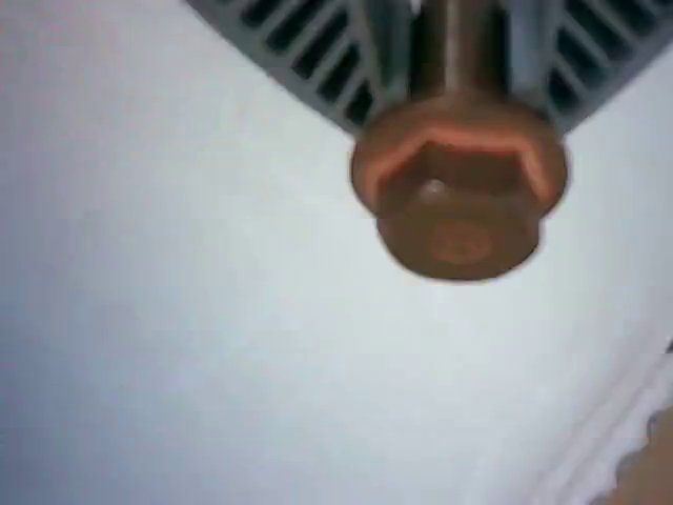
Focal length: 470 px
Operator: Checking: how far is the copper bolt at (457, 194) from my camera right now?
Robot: 0.058 m
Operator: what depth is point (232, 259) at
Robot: 0.254 m
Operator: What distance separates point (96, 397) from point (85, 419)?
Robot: 0.011 m
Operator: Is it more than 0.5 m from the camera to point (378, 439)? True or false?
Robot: false
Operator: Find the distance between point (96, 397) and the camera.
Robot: 0.231 m
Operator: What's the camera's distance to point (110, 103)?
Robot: 0.248 m
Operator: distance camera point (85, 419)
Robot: 0.229 m
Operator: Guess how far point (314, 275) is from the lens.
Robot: 0.262 m
